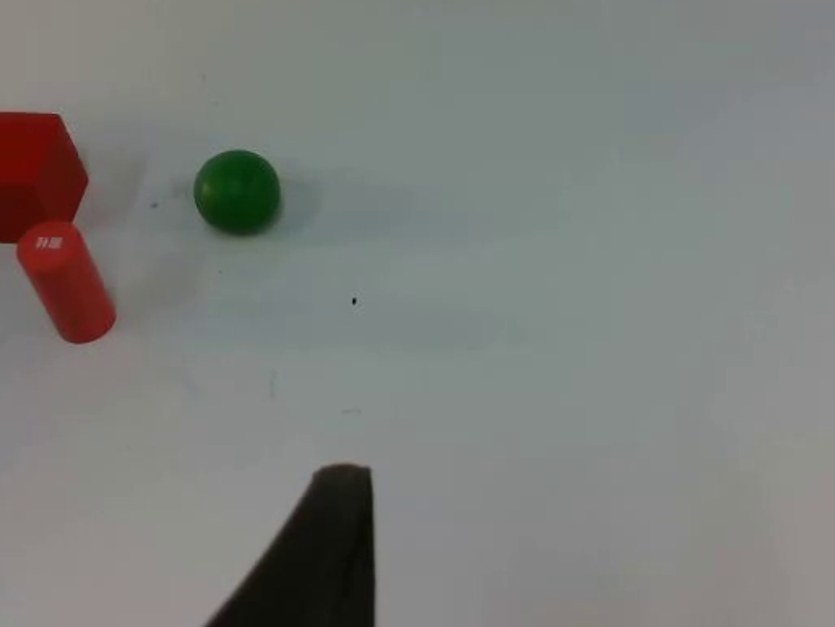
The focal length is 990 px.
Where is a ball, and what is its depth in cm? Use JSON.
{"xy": [237, 190], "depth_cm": 49.7}
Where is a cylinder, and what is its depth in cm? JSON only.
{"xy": [65, 280], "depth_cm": 44.3}
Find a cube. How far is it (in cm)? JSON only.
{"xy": [13, 171], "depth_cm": 48.8}
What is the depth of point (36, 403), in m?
0.459
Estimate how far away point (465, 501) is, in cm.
41.9
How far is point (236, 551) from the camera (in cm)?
40.9
